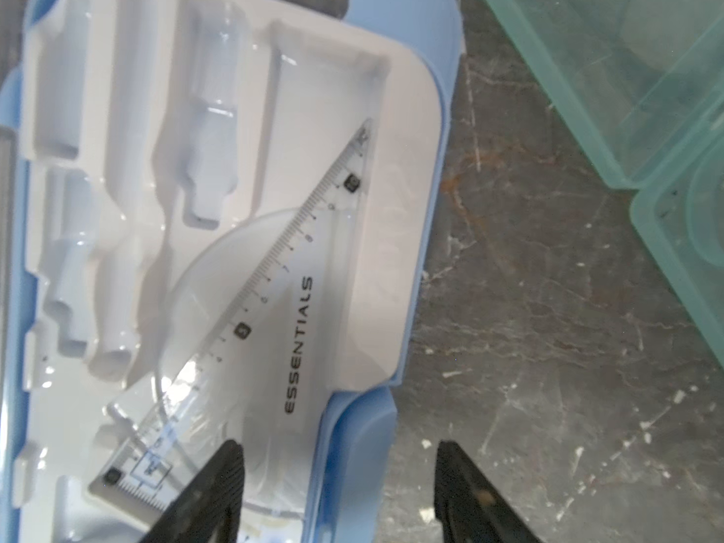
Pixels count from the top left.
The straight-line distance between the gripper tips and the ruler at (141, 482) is 6 centimeters.
